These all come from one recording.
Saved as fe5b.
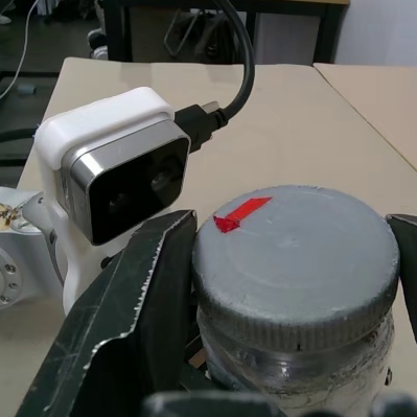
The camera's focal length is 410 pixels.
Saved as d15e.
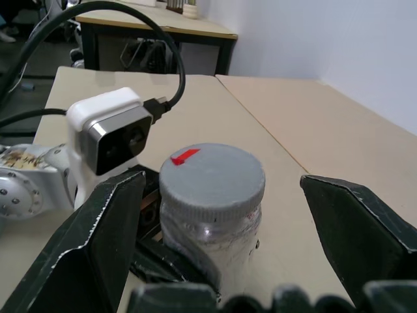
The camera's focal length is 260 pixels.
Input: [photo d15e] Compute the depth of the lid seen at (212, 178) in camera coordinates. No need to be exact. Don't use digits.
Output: Twelve centimetres
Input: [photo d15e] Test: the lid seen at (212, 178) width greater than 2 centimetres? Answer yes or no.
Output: Yes
